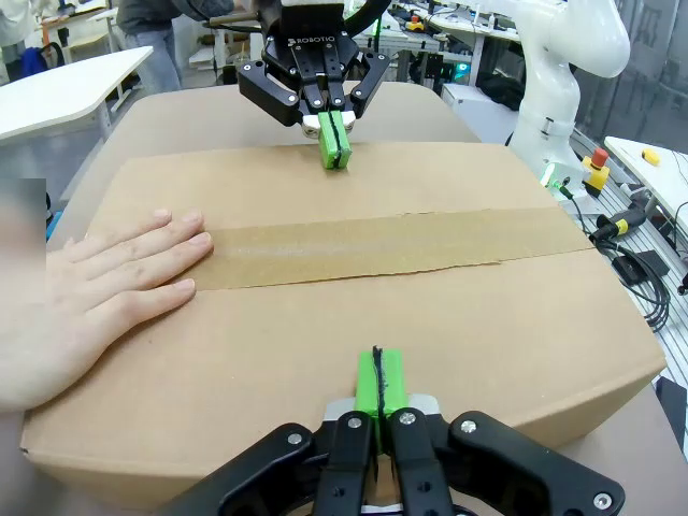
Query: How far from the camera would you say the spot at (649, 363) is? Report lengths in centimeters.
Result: I'd say 17.0 centimeters.
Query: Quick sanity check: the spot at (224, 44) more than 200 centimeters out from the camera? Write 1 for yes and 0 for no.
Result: 1
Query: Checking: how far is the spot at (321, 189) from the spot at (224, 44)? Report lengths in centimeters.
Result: 383.0 centimeters or so.
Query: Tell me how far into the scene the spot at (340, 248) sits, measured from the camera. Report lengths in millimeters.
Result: Roughly 222 millimeters from the viewpoint.
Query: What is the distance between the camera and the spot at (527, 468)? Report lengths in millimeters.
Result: Around 78 millimeters.
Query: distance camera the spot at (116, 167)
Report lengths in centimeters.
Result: Its depth is about 47.0 centimeters.
